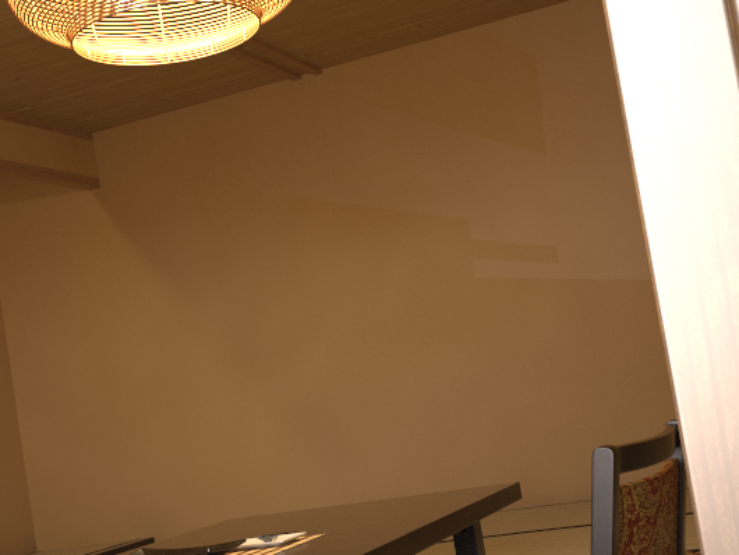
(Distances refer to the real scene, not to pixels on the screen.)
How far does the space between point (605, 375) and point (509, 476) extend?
722mm

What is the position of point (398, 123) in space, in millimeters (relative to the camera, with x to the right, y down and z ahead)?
(152, -821, 6647)

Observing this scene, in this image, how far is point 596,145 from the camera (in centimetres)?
625

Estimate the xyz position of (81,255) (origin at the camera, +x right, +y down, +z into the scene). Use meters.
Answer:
(-1.72, -0.13, 7.36)

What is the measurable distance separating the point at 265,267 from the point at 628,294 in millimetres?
2015

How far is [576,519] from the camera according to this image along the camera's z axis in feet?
18.0

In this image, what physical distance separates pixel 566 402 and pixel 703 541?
20.0 feet

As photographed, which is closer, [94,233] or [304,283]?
[304,283]

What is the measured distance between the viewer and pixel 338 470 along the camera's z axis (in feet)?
22.0

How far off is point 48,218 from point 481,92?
9.10 feet

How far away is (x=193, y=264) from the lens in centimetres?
708

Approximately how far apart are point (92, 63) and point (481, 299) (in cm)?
228

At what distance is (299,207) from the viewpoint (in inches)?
269

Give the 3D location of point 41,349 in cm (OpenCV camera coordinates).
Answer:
(-199, 44, 745)

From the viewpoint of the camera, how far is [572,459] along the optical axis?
6236 millimetres

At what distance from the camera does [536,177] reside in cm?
636

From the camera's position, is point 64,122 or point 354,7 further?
point 64,122

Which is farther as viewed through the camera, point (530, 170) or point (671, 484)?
point (530, 170)

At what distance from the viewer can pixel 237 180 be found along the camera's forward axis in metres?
6.99

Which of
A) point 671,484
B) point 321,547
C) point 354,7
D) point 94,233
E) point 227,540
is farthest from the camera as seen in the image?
point 94,233

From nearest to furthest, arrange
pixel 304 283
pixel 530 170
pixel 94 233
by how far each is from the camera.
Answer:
pixel 530 170 < pixel 304 283 < pixel 94 233

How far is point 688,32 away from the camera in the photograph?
259 mm

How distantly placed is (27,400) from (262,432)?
1606 mm
